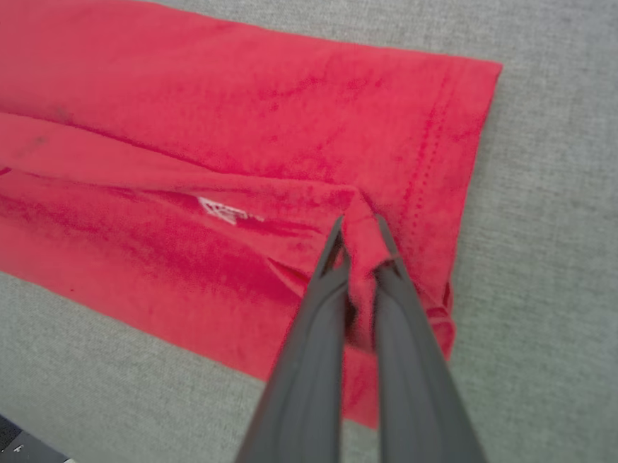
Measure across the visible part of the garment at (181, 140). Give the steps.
Actual span ~ 13.7 cm
Opposite edges: (148, 332), (203, 16)
Apparent span = sqrt((203 - 148)**2 + (332 - 16)**2) = 321 px
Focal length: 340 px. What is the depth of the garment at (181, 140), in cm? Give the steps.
Distance = focal length * actual span / apparent span = 340 * 13.7 / 321 = 14.5 cm
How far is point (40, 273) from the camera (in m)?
0.151
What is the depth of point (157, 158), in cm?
14.0
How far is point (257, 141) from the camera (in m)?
0.136
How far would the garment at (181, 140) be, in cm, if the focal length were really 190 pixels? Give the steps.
Distance = focal length * actual span / apparent span = 190 * 13.7 / 321 = 8.1 cm
